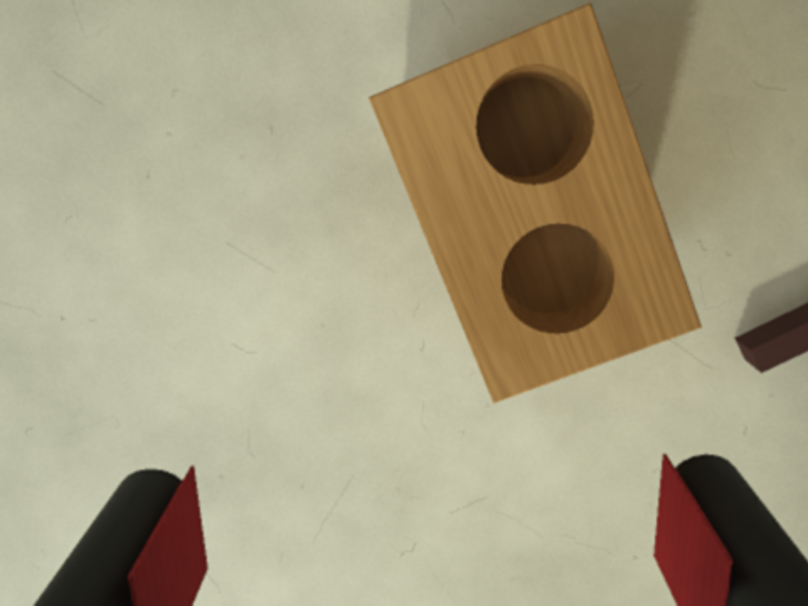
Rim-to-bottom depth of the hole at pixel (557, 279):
2 cm
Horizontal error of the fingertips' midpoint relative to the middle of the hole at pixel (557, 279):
4 cm
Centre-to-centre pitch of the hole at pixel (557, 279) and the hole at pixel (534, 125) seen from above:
3 cm
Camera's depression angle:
76 deg
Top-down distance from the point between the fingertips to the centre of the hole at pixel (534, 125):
7 cm
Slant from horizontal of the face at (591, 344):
0 deg
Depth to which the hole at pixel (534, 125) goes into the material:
3 cm
